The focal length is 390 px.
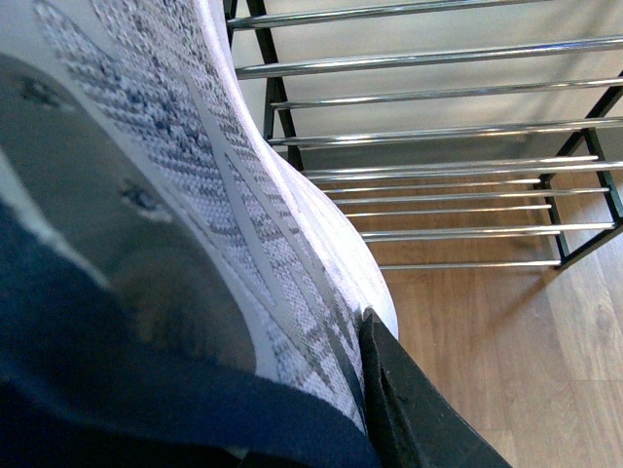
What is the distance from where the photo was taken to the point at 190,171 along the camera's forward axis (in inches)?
2.84

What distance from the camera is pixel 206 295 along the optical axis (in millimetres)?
64

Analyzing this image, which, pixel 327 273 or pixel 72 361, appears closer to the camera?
pixel 72 361

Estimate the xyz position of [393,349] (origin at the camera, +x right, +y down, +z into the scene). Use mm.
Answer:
(17, 23, 79)

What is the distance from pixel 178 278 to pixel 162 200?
0.045 ft

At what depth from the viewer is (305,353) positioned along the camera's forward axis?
7.1 centimetres

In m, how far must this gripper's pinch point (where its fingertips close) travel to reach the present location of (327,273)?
0.017

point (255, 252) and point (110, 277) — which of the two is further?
point (255, 252)

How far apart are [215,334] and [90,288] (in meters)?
0.020

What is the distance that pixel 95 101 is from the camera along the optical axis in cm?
6.1

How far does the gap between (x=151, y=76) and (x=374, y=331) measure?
6.7cm

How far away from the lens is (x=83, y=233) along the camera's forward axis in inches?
2.06

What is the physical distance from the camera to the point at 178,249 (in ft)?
0.208

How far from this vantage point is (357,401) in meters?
0.077

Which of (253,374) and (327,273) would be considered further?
(327,273)

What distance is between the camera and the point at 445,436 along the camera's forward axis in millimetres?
61

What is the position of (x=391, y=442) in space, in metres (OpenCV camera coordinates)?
(0.013, 0.033, 0.063)

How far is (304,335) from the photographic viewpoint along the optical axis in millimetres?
73

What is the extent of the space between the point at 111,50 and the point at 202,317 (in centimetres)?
4.7

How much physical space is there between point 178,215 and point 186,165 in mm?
11

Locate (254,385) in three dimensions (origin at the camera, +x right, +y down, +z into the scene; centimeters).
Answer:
(-0.9, 2.3, 6.1)

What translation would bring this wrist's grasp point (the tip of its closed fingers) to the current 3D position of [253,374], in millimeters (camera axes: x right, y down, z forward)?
(-18, 0, -39)

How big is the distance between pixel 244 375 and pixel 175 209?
3.0 cm
